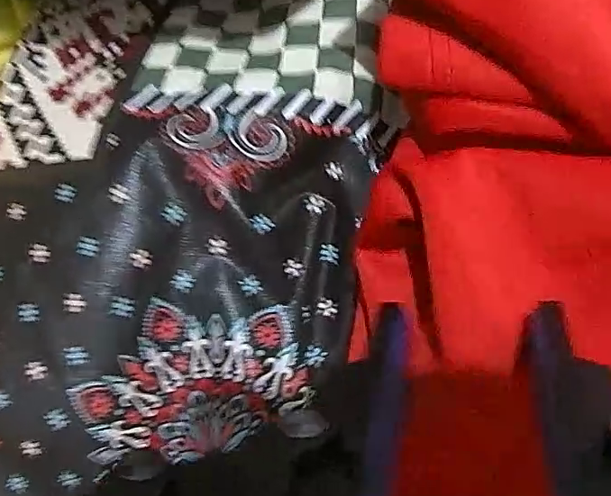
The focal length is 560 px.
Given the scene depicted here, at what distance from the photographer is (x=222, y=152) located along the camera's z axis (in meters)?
0.186

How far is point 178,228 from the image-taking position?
182 mm

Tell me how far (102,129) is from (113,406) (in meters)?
0.095

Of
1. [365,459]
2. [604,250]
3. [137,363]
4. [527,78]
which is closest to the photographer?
[365,459]

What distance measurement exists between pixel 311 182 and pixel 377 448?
122 mm

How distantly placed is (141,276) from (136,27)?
0.396ft

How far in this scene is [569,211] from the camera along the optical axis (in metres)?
0.114

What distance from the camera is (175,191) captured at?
0.182m

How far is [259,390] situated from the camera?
17.6 cm

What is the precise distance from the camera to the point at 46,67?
8.59 inches

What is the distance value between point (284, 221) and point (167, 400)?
7.3 cm

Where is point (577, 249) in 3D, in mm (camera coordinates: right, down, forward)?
(60, 1, 112)

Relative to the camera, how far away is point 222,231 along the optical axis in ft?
0.603

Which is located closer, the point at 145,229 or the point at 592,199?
the point at 592,199

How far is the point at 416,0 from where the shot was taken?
0.498 ft

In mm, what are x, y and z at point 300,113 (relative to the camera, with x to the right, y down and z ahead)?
(-3, -47, 195)

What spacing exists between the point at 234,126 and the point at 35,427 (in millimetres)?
126

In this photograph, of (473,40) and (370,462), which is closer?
(370,462)

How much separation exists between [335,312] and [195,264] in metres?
0.050

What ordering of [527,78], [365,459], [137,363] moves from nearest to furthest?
[365,459] < [527,78] < [137,363]

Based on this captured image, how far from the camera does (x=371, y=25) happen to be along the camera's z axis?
213 millimetres

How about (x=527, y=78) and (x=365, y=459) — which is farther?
(x=527, y=78)

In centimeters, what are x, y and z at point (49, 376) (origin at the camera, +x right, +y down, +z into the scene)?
(-8.9, 4.4, 16.9)
